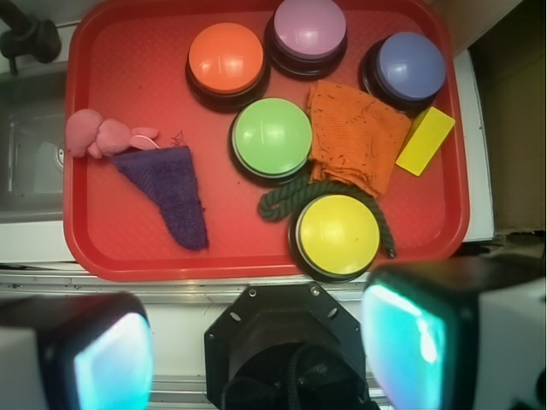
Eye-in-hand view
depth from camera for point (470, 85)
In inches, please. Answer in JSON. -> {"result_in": 12.1}
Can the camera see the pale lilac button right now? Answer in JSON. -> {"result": true}
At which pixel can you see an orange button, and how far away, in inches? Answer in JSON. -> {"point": [226, 57], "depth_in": 10.3}
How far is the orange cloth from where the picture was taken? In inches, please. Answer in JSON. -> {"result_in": 10.7}
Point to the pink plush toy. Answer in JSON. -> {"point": [101, 133]}
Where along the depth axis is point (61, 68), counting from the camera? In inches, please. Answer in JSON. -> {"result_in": 11.7}
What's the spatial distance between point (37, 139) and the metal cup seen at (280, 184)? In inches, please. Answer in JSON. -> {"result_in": null}
